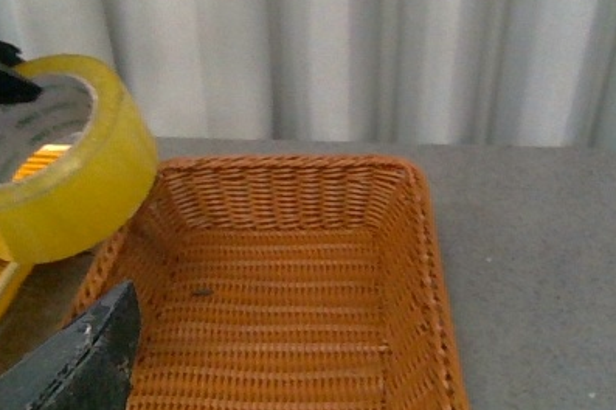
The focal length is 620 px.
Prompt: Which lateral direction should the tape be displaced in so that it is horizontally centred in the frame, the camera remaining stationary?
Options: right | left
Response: right

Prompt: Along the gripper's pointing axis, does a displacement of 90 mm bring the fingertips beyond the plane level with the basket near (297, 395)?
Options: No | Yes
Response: No

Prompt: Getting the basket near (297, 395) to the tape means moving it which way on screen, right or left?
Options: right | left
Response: left

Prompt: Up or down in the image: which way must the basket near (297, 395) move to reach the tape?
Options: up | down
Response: up

